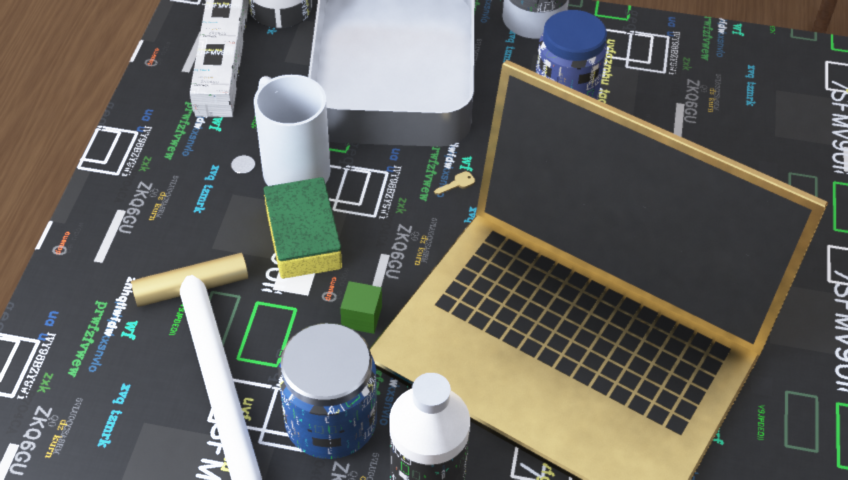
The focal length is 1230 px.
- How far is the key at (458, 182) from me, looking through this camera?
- Roughly 4.3 ft.
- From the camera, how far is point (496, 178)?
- The depth is 4.0 ft.
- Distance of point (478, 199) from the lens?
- Estimated at 4.2 ft.
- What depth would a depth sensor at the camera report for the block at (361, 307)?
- The block at (361, 307) sits about 3.8 ft away.
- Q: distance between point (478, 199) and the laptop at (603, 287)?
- Roughly 0.6 ft.
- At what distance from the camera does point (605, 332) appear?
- The depth is 3.9 ft.
